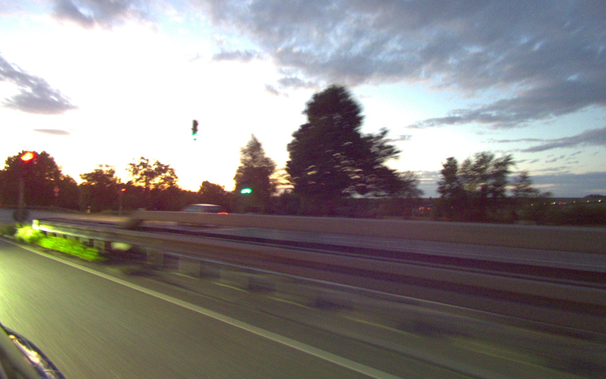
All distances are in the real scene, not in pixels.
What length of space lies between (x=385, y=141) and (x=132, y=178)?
5830cm

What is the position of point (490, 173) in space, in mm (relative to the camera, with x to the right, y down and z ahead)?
(37207, -3109, 66380)

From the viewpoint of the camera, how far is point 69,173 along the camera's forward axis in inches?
2905

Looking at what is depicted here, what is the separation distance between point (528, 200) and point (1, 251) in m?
76.1

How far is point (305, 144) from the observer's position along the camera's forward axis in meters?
26.3

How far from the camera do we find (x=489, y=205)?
6334cm

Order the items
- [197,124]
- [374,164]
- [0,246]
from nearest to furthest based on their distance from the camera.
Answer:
[0,246], [197,124], [374,164]

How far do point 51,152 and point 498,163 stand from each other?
313 ft

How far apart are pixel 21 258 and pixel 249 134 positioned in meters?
24.2

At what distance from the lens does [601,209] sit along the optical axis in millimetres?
59255

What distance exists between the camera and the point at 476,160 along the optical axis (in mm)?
64695

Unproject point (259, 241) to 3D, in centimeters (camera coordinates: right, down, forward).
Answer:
(-169, 195, 1288)

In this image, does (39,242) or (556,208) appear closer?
(39,242)

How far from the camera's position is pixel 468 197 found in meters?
63.6

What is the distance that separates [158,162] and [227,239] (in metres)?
63.9

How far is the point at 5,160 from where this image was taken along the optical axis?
71.3m

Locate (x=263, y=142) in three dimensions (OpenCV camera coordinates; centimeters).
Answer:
(-371, -430, 3103)

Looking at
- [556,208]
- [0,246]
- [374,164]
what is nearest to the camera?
[0,246]

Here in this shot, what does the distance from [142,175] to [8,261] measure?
6613 cm

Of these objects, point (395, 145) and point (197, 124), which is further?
point (395, 145)

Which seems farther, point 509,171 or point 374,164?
point 509,171

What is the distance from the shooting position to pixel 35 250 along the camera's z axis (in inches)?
369

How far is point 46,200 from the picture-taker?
71366mm
